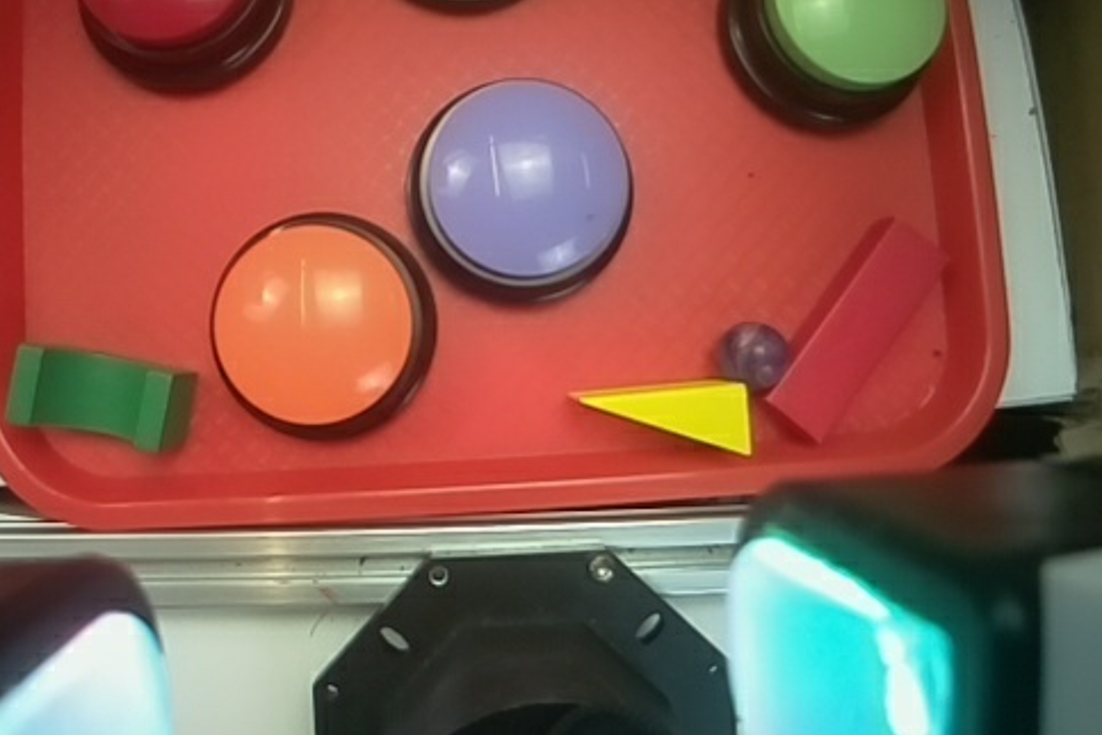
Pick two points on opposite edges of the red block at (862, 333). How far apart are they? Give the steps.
Physical size ≈ 3.2 cm
Edge pixels: (819, 302), (886, 350)
Size in the image = sqrt((886 - 819)^2 + (350 - 302)^2) = 82 px
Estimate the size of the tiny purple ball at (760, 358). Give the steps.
Physical size ≈ 2.6 cm
Edge pixels: (725, 338), (784, 372)
Size in the image = sqrt((784 - 725)^2 + (372 - 338)^2) = 68 px
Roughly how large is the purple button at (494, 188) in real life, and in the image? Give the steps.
Physical size ≈ 8.0 cm
Edge pixels: (414, 188), (630, 188)
Size in the image = 630 - 414 = 216 px
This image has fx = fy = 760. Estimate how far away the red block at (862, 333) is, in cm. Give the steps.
Depth = focal length * physical size / size in the image = 760 * 3.2 / 82 = 29.7 cm
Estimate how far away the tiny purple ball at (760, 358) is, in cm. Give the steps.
Depth = focal length * physical size / size in the image = 760 * 2.6 / 68 = 29.1 cm
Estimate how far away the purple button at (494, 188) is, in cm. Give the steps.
Depth = focal length * physical size / size in the image = 760 * 8.0 / 216 = 28.1 cm
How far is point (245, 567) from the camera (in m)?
0.287
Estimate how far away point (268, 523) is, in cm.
28.5
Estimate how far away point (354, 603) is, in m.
0.287
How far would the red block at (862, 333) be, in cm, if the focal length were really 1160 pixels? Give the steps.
Depth = focal length * physical size / size in the image = 1160 * 3.2 / 82 = 45.3 cm
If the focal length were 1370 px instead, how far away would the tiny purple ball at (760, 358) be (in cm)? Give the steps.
Depth = focal length * physical size / size in the image = 1370 * 2.6 / 68 = 52.4 cm
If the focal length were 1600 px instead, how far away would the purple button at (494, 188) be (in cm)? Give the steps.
Depth = focal length * physical size / size in the image = 1600 * 8.0 / 216 = 59.3 cm
